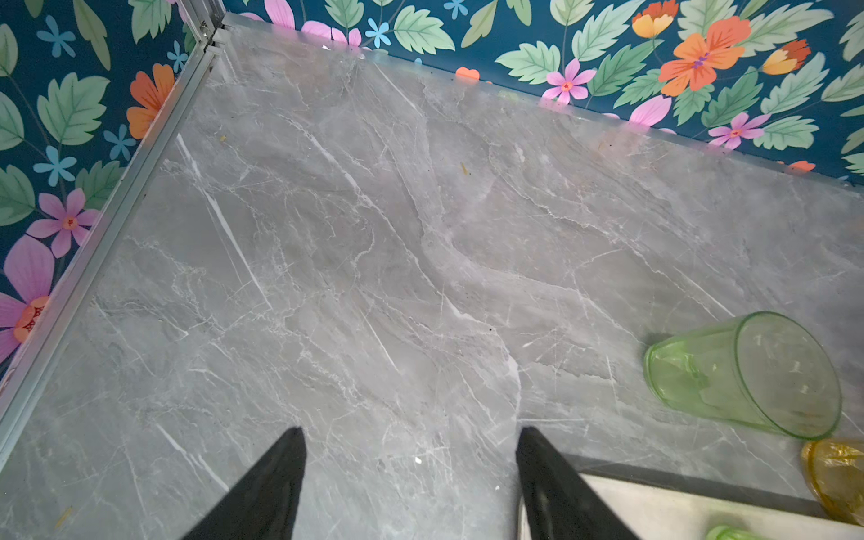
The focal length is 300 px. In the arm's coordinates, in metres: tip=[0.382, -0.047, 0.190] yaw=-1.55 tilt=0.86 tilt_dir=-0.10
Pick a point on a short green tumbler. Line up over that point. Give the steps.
Short green tumbler: at (748, 370)
Where the gripper would land: (384, 420)
Error right in the image ≈ 0.251 m
Error up in the image ≈ 0.030 m
Image right, in the arm's axes = (cos(yaw), sin(yaw)) = (cos(-1.55), sin(-1.55)) = (0.021, -1.000)
Image up, in the arm's axes = (-sin(yaw), cos(yaw)) = (1.000, 0.021)
Move = error right * image right + error up * image up = 0.251 * (0.021, -1.000) + 0.030 * (1.000, 0.021) = (0.035, -0.250) m
Target = tip + move = (0.382, -0.047) + (0.035, -0.250) = (0.417, -0.297) m
Length of the move = sqrt(0.035^2 + (-0.250)^2) = 0.252 m
Lined up to begin with (within 0.02 m)? 0.252 >= 0.02, so no
